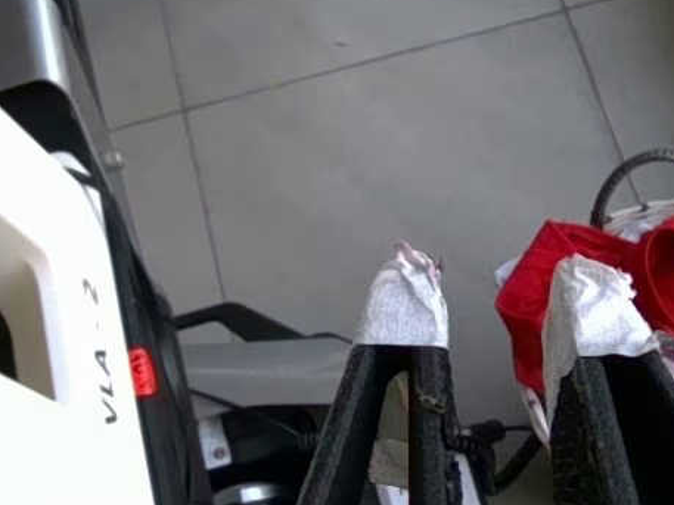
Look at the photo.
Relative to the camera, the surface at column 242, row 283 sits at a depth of 1.41 m.
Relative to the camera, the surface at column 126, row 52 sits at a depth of 1.60 m.
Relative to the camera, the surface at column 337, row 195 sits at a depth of 1.44 m.
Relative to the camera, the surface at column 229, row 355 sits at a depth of 1.12 m.
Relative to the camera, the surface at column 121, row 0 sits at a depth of 1.63 m.
